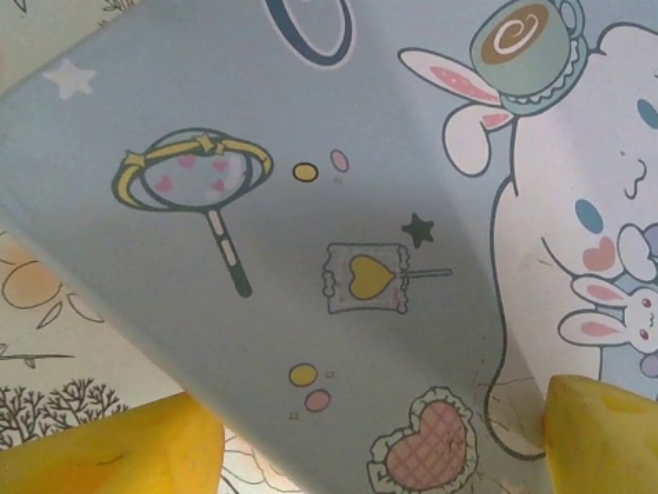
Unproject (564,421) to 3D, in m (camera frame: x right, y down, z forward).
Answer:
(0.037, 0.027, 0.083)

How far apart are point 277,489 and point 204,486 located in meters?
0.061

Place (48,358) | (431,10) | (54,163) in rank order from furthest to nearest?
(48,358), (431,10), (54,163)

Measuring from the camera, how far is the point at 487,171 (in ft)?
0.319

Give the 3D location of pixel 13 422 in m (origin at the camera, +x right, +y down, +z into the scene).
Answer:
(-0.072, 0.040, 0.131)

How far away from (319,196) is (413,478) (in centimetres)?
4.7

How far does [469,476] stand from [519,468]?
10 mm

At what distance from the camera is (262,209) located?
0.082m

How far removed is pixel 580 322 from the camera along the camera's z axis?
101 millimetres

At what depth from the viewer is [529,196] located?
0.100m

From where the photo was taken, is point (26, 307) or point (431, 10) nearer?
point (431, 10)

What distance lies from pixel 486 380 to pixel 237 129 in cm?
5.9

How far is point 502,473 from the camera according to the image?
0.300ft

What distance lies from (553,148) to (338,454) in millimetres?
71

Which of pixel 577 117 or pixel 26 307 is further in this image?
pixel 26 307

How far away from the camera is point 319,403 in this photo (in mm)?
82

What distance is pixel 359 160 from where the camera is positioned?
0.088 m

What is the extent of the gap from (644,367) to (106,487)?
97mm

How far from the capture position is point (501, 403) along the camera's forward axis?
0.305 ft

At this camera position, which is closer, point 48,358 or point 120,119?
point 120,119

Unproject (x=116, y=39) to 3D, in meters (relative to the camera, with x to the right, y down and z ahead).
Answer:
(-0.030, -0.030, 0.078)

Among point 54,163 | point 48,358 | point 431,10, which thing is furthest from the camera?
point 48,358

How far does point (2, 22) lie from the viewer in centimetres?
14.5
